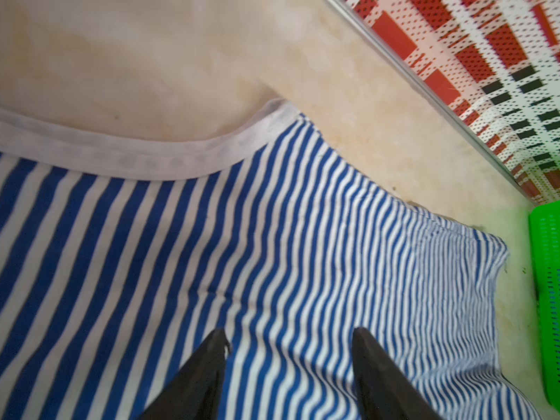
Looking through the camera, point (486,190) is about 0.339 m away.
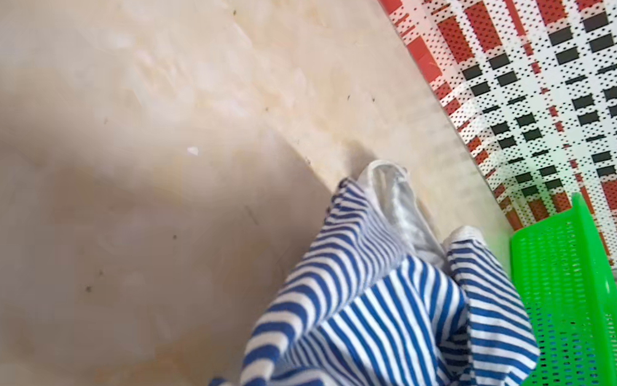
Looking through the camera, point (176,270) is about 0.179 m away.
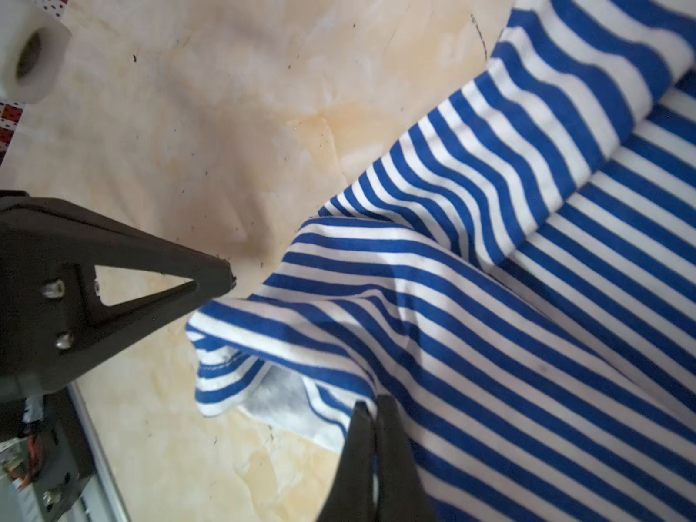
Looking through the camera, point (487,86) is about 0.104 m away.
